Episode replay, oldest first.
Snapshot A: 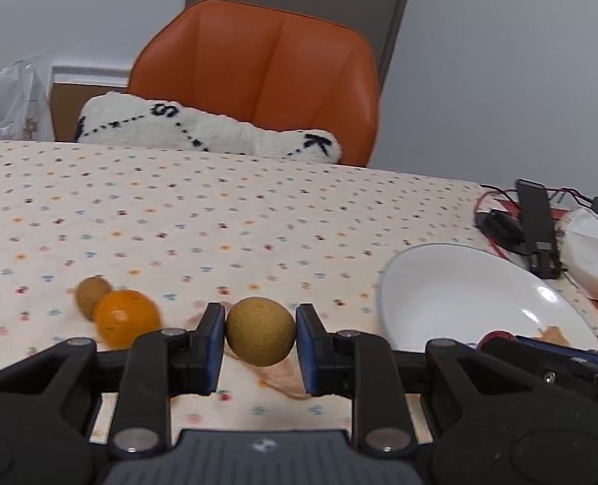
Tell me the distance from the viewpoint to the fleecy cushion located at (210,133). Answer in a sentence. The range from the camera to the fleecy cushion located at (210,133) is 712 millimeters.
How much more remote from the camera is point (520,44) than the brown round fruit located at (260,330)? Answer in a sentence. The range offset of point (520,44) beyond the brown round fruit located at (260,330) is 911 millimeters.
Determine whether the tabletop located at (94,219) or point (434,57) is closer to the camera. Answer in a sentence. Of the tabletop located at (94,219) and point (434,57), the camera is closer to the tabletop located at (94,219).
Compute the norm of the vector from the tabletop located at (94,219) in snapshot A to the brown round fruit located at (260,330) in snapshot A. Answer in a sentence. A string stretched from the tabletop located at (94,219) in snapshot A to the brown round fruit located at (260,330) in snapshot A would measure 246 millimeters.
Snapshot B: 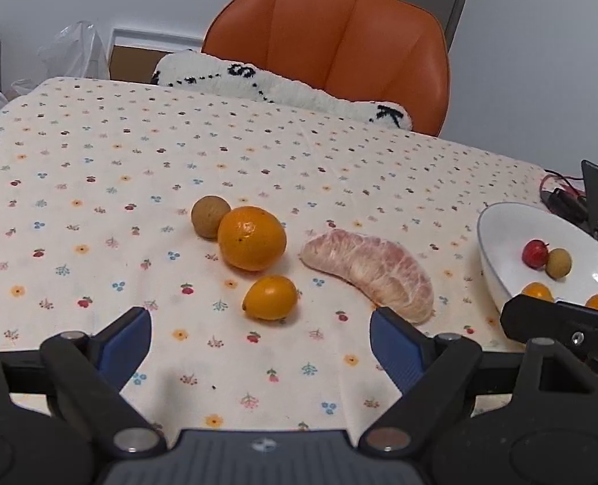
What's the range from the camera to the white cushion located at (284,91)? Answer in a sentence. The range from the camera to the white cushion located at (284,91) is 724 millimeters.
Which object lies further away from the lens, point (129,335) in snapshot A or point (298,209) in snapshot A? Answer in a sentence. In terms of distance to the camera, between point (129,335) in snapshot A and point (298,209) in snapshot A the larger belongs to point (298,209) in snapshot A.
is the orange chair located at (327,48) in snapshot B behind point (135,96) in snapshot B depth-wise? Yes.
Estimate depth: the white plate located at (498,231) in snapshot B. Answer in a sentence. The camera's distance to the white plate located at (498,231) in snapshot B comes out to 325 millimeters.
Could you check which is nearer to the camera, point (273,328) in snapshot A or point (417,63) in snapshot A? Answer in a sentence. Between point (273,328) in snapshot A and point (417,63) in snapshot A, the one that comes first in depth is point (273,328) in snapshot A.
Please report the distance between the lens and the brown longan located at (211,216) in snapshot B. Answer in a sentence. The brown longan located at (211,216) in snapshot B sits 258 millimeters from the camera.
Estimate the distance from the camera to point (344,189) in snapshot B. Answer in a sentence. The camera's distance to point (344,189) in snapshot B comes out to 367 millimeters.
